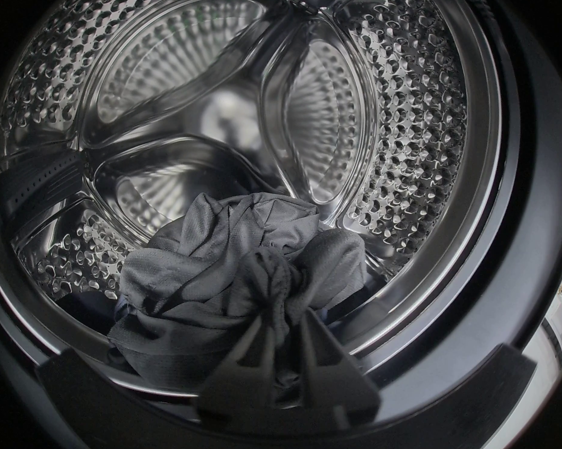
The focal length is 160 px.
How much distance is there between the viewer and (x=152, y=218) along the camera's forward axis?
0.23 m

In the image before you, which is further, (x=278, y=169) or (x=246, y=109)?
(x=278, y=169)

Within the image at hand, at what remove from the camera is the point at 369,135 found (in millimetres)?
235

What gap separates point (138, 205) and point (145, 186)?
0.04 m

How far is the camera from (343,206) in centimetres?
28.9

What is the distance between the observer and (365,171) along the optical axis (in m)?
0.26

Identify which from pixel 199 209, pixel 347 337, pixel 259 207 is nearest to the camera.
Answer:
pixel 347 337

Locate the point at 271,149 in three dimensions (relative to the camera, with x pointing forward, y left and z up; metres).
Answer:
(0.199, 0.013, 0.100)

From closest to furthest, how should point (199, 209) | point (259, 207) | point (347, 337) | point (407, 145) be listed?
point (347, 337), point (199, 209), point (259, 207), point (407, 145)

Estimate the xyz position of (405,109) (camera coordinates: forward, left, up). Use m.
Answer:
(0.152, -0.176, 0.165)

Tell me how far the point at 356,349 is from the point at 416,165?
0.23 m

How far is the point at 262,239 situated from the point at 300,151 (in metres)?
0.16

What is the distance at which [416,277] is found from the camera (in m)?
0.09

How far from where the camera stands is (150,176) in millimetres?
189

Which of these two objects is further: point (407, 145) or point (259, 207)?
point (407, 145)

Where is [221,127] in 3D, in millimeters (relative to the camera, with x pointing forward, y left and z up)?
(171, 75, 122)

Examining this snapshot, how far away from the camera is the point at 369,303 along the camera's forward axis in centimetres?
9.8

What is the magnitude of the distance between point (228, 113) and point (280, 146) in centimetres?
8.0

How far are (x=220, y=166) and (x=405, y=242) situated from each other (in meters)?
0.27

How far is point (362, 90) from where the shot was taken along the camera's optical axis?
0.20 m

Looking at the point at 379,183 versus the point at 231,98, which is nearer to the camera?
the point at 231,98

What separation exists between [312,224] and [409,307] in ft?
0.32

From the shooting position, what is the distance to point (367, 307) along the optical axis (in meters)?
0.10
